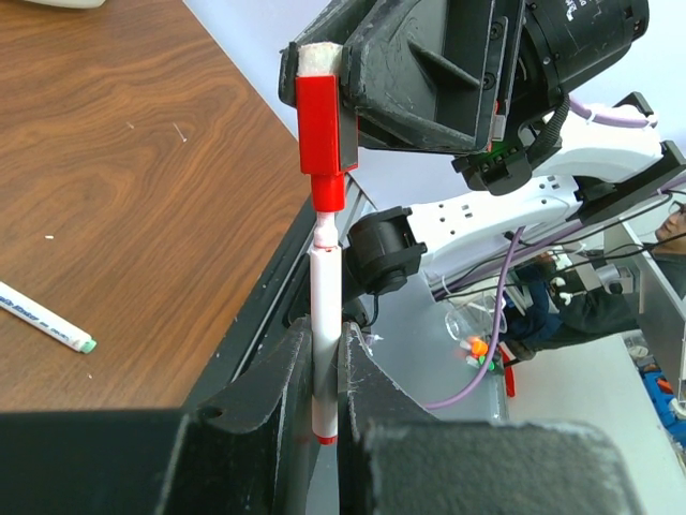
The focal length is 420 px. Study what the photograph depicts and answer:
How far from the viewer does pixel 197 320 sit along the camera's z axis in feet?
1.277

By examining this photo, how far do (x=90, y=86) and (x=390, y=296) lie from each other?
49.5 cm

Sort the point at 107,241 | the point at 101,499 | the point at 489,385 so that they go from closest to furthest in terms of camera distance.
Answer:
the point at 101,499, the point at 107,241, the point at 489,385

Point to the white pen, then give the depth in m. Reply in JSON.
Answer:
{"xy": [325, 300], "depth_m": 0.123}

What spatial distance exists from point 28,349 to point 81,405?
51 millimetres

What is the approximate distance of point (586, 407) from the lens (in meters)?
2.193

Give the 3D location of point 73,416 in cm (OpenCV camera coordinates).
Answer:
(-2.3, 1.3, 3.4)

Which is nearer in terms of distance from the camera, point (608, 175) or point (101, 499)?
point (101, 499)

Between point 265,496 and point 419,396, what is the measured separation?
0.036 meters

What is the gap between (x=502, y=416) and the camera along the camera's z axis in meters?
0.843

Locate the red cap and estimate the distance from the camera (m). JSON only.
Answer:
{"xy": [319, 118], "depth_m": 0.101}

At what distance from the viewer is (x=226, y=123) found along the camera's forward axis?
1.839 ft

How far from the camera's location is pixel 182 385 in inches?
13.69

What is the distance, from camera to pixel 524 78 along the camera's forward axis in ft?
0.792

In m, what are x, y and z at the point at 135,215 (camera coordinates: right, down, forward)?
(-0.198, -0.043, 0.384)

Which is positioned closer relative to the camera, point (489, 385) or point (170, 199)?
point (170, 199)

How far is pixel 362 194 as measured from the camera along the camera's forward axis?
79.7 cm

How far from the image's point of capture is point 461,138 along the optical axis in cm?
14.7

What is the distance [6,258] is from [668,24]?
76.3 cm
